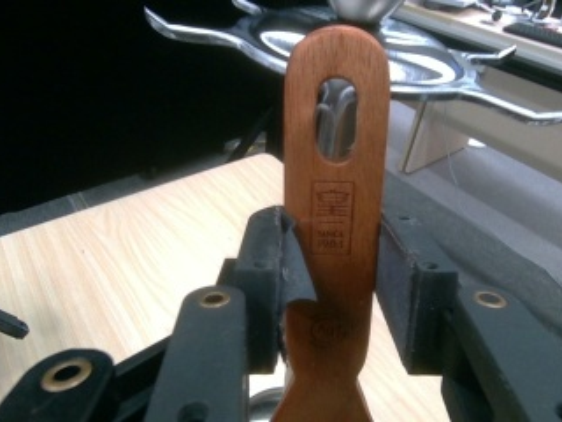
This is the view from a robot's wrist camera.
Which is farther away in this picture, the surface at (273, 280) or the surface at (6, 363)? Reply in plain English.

Comparing how far the surface at (273, 280) and the surface at (6, 363) are from the camera, the farther is the surface at (6, 363).

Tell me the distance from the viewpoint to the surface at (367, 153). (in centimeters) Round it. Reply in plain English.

The camera is separated from the surface at (367, 153) by 9 cm.

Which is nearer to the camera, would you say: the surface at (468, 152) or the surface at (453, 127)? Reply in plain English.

Between the surface at (468, 152) and the surface at (453, 127), the one more in the foreground is the surface at (453, 127).

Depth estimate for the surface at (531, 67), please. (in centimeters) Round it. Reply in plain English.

In camera coordinates, the surface at (531, 67) has a depth of 99 cm.

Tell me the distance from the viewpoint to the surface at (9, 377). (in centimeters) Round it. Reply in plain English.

The surface at (9, 377) lies at roughly 42 cm from the camera.

